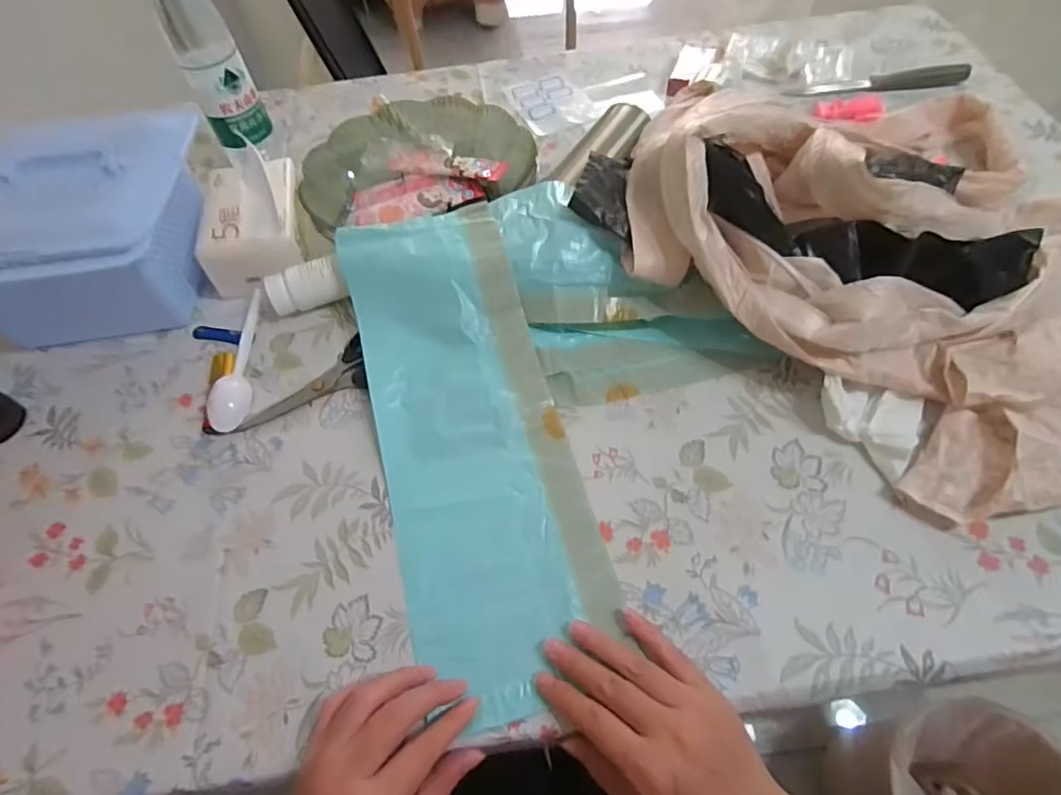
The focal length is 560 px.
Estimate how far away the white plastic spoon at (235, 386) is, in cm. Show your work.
Edges: (260, 288), (220, 433)
Actual size across the line of sight ≈ 13.8 cm
Size in the image = √((260 − 220)² + (433 − 288)²) = 150 px
Distance = focal length × actual size / size in the image = 560 × 13.8 / 150 = 51.5 cm
